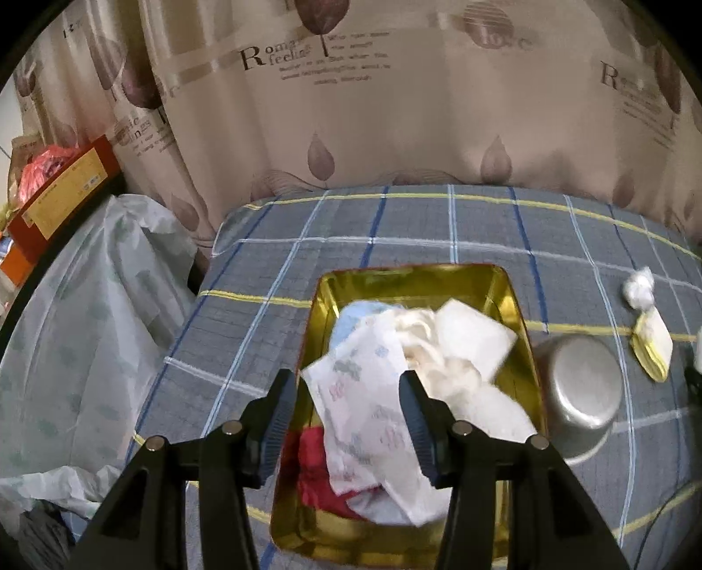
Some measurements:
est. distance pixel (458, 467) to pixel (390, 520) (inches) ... 5
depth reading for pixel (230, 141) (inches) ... 15
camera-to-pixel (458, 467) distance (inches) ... 2
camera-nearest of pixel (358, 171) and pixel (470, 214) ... pixel (470, 214)
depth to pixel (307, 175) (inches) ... 18
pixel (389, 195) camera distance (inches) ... 16
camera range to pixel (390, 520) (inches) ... 5
